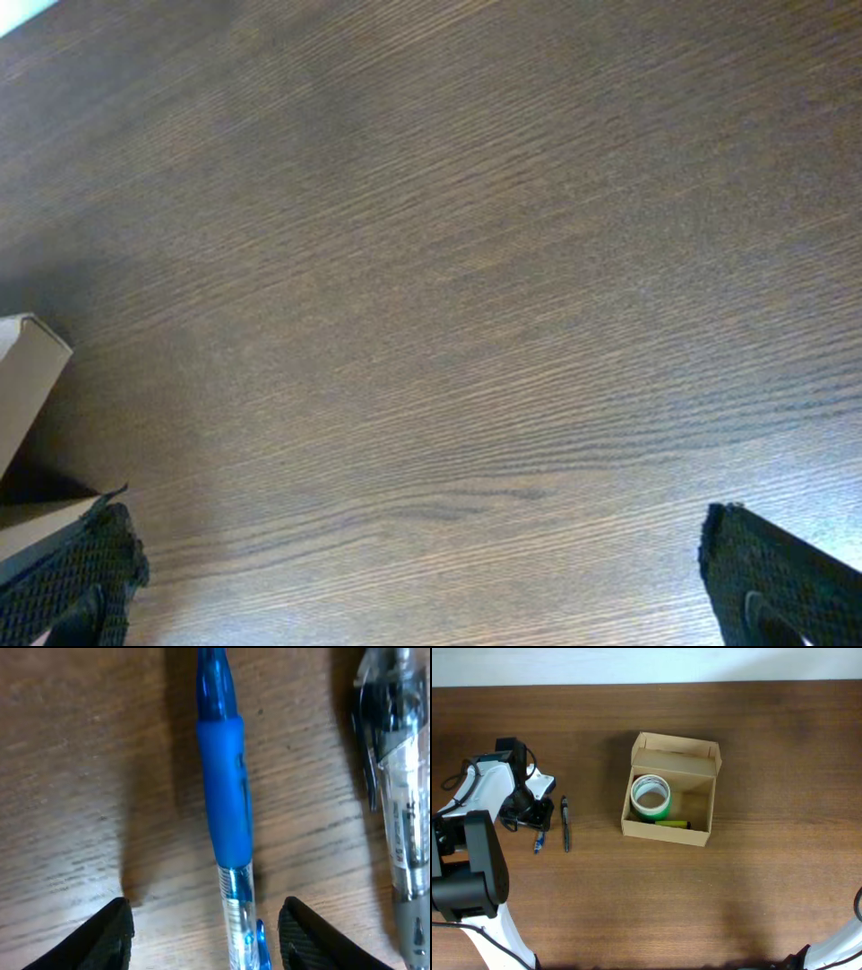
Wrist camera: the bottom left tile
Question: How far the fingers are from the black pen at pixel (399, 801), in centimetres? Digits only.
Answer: 6.5

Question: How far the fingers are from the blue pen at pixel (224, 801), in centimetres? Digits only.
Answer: 4.2

